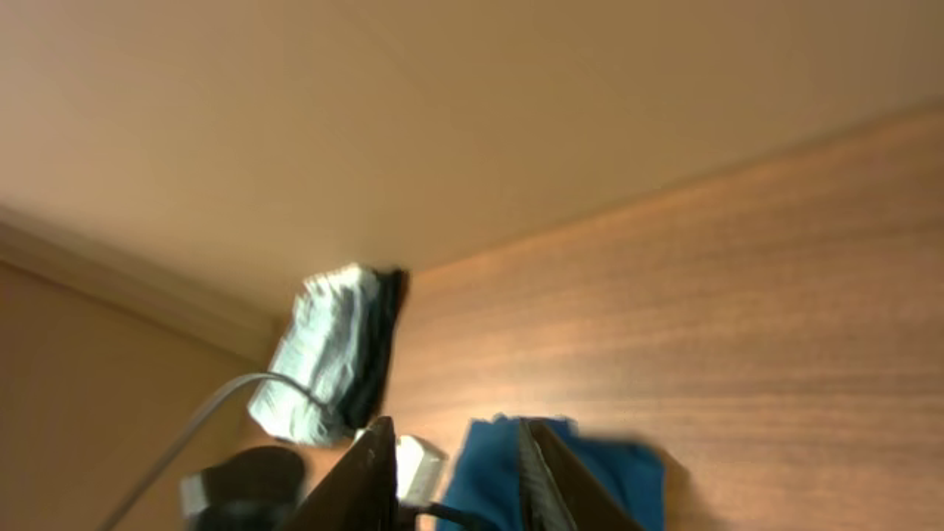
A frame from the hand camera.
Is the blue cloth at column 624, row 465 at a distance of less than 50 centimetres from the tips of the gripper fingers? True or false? true
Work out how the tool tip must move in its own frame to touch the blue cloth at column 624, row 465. right by 13.3 centimetres, down by 25.3 centimetres, forward by 22.7 centimetres
